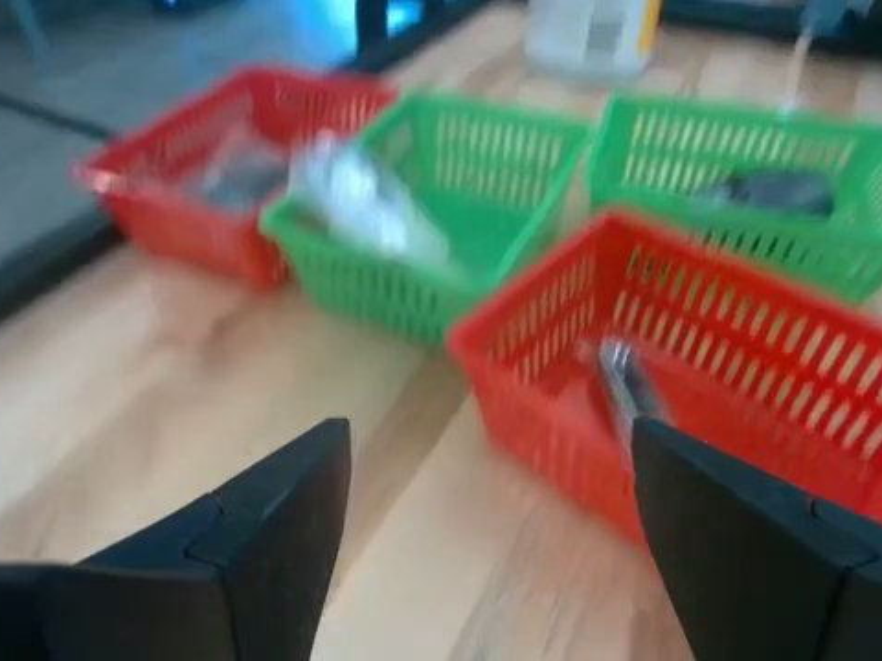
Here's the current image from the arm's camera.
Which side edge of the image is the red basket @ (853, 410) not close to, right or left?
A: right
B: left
B
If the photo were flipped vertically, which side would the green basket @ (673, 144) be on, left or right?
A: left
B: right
B
